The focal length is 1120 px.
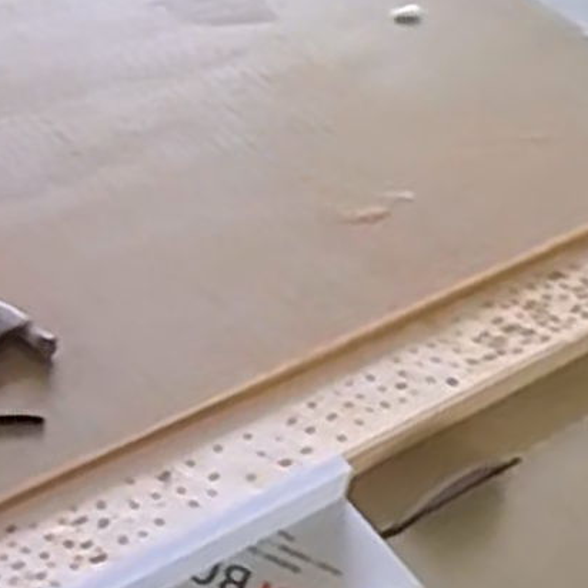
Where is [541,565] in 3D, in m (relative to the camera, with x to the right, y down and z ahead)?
(0.193, 0.214, 0.886)

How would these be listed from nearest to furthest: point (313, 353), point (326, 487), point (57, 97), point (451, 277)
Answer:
point (326, 487)
point (313, 353)
point (451, 277)
point (57, 97)

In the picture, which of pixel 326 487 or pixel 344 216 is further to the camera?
pixel 344 216

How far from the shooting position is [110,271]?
1.042 meters

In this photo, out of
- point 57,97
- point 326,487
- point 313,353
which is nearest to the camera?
point 326,487

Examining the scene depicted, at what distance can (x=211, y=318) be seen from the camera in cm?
101.6

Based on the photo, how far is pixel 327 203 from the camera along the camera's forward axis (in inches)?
45.65

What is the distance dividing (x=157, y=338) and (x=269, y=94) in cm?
42.5

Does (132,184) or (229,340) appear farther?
(132,184)

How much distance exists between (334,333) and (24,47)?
533 millimetres

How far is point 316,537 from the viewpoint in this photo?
2.779 feet

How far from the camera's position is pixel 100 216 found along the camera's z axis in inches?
43.37

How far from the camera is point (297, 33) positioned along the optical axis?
54.76 inches

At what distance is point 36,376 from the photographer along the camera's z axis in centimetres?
94.3

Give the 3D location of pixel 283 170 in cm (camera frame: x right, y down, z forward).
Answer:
(-1.3, -12.9, 120.0)

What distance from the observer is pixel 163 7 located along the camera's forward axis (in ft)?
4.619

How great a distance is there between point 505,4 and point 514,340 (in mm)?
675

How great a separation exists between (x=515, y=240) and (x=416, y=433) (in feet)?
0.931

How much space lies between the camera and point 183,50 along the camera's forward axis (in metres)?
1.346

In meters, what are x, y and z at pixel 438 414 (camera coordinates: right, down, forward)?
(0.123, 0.104, 0.968)

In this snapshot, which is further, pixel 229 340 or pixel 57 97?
pixel 57 97

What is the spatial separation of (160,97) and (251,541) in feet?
2.013

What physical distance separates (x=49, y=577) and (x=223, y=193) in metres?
0.490
